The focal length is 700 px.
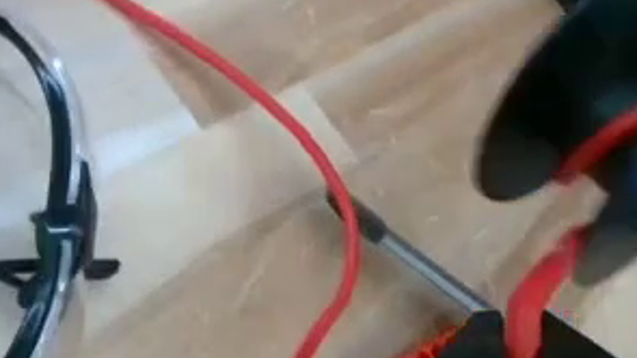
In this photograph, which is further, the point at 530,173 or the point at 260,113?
the point at 260,113

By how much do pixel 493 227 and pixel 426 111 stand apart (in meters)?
0.06

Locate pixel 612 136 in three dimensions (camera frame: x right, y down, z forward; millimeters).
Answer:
(65, -10, 149)

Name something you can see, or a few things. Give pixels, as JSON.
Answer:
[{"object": "red cord", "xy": [521, 335]}]

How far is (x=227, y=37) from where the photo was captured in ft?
0.93

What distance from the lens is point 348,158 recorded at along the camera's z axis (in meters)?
0.29

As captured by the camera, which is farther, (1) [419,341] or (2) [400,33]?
(2) [400,33]

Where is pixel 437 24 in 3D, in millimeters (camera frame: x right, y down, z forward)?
(62, -79, 360)

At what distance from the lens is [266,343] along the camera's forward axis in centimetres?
23.6

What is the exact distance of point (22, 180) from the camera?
22.1cm

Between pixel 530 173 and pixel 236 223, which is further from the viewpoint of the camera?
pixel 236 223

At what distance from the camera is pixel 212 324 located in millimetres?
230

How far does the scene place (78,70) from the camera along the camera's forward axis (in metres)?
0.25

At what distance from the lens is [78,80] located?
24.4 cm

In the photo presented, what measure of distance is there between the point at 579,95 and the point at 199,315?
138mm

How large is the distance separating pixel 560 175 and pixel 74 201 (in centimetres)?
11.7

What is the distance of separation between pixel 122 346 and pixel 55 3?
11.8 centimetres

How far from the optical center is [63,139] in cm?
18.6
